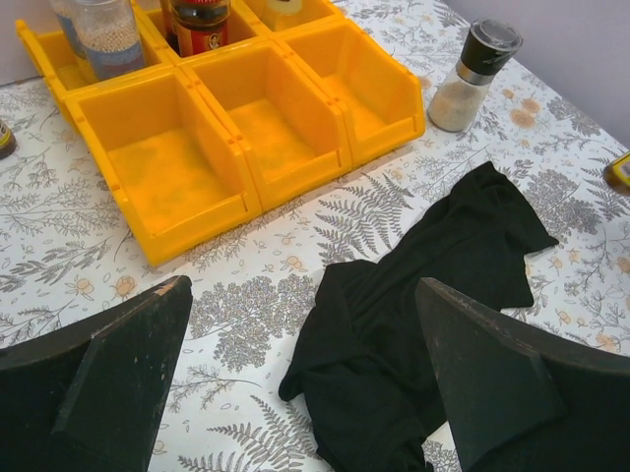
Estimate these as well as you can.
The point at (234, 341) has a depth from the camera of 0.356 metres.
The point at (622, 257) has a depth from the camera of 0.472 metres.
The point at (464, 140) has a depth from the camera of 0.536 metres.
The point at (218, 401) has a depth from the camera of 0.329 metres.
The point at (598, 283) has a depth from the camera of 0.447 metres.
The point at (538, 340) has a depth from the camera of 0.085 metres.
